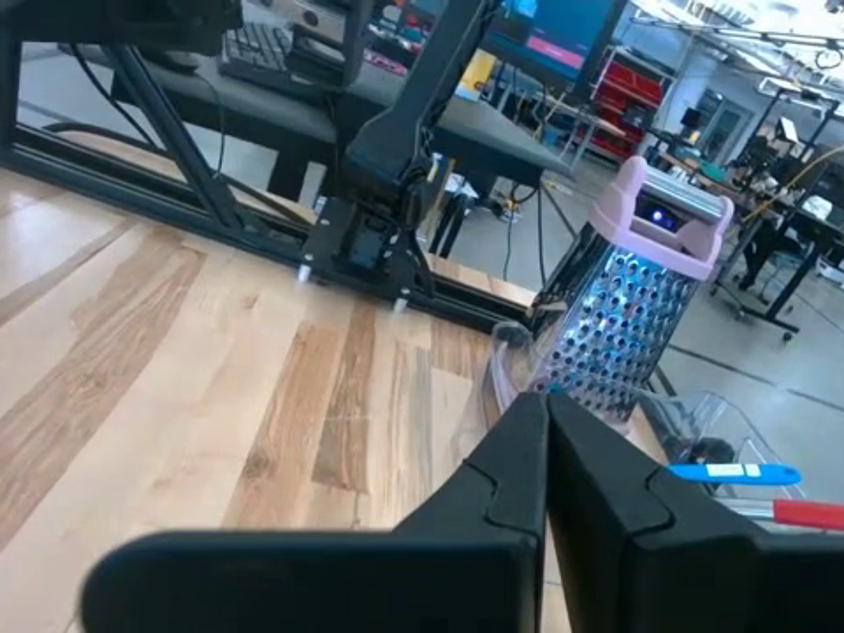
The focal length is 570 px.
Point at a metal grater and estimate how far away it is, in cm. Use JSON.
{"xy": [633, 269], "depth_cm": 50.4}
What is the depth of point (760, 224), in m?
4.893
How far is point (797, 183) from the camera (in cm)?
468.3
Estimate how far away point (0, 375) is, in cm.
34.6
